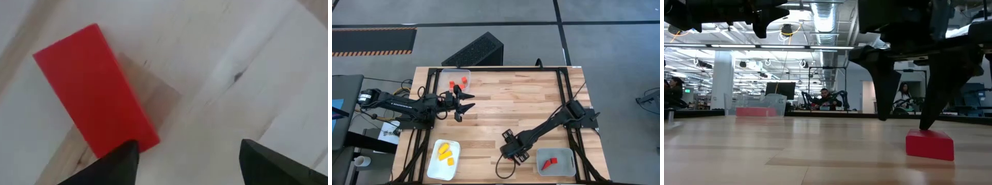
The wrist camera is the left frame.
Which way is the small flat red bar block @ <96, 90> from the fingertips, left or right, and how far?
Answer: Something like 1.5in left.
